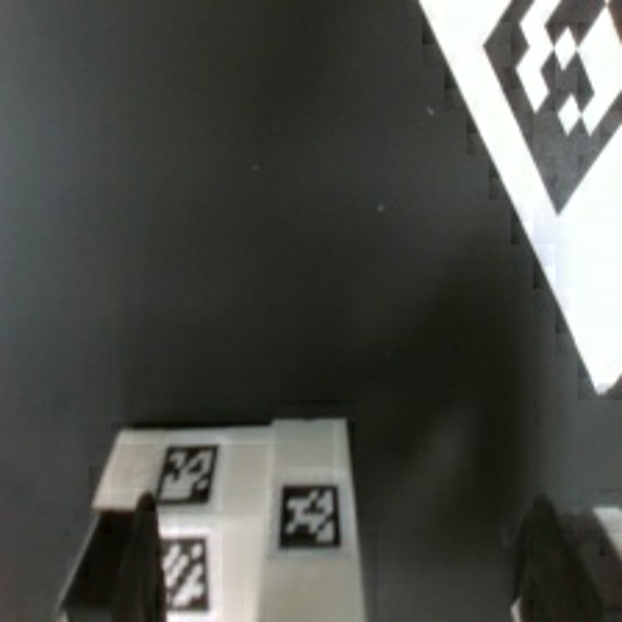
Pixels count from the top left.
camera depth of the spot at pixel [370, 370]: 177mm
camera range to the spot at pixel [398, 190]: 163mm
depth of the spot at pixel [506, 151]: 161mm
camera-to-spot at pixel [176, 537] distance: 154mm
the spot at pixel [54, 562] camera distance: 189mm
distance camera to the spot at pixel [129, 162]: 159mm
